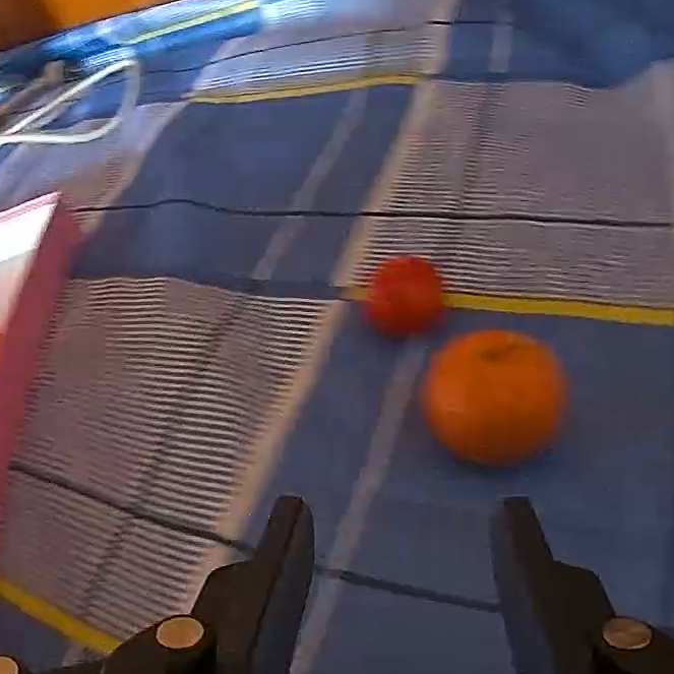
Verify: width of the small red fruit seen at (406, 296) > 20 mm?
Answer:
yes
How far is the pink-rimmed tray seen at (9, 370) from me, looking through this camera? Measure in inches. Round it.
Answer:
In camera coordinates, the pink-rimmed tray seen at (9, 370) has a depth of 9 in.
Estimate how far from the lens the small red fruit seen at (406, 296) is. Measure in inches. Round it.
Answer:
The small red fruit seen at (406, 296) lies at roughly 9 in from the camera.
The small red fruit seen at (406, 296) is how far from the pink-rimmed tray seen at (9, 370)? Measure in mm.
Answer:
The pink-rimmed tray seen at (9, 370) and the small red fruit seen at (406, 296) sit about 175 mm from each other.
